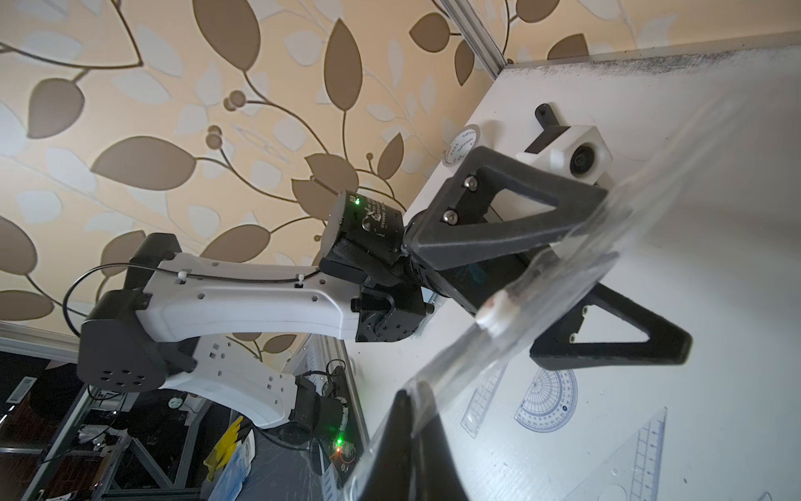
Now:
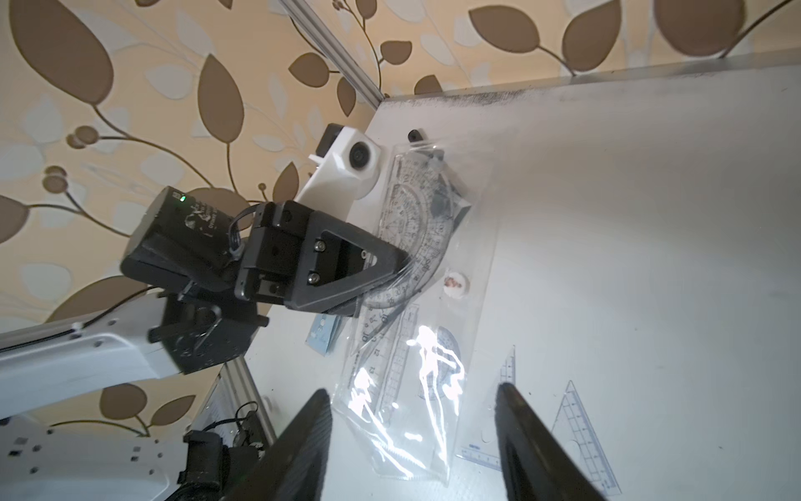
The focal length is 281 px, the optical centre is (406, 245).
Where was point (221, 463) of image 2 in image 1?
[314, 409]
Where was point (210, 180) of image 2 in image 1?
[326, 146]
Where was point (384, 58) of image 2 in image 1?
[518, 15]
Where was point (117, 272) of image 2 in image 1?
[249, 221]
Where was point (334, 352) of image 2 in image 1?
[422, 337]
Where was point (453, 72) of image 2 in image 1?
[613, 30]
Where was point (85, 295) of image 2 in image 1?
[227, 237]
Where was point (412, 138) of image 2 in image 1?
[540, 114]
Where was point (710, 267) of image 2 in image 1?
out of view
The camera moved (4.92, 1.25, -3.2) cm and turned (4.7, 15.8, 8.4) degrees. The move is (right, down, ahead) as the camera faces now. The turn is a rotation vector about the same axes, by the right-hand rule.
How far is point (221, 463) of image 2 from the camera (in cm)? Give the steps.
Match in image 1: (314, 409)
Lens distortion: small, but non-square pixels can throw off triangulation
Depth by eye ~ 43.7 cm
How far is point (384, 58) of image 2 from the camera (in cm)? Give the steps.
Match in image 1: (518, 15)
Lens distortion: small, but non-square pixels can throw off triangulation
Depth by eye ~ 61.8 cm
